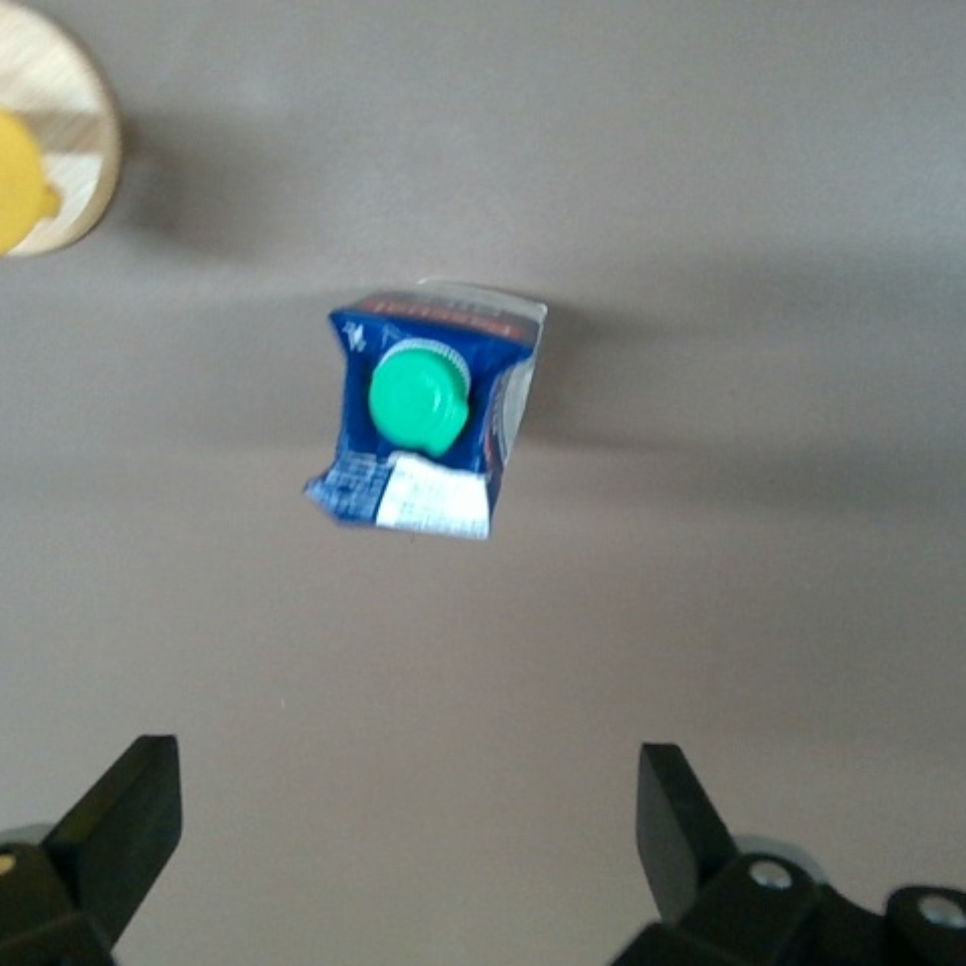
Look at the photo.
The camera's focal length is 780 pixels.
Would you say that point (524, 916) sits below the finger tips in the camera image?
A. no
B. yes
B
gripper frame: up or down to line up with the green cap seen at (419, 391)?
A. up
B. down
A
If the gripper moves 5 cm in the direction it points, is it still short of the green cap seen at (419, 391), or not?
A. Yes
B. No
A
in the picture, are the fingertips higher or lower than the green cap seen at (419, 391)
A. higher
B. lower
B
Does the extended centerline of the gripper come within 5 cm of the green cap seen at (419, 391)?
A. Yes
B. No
B
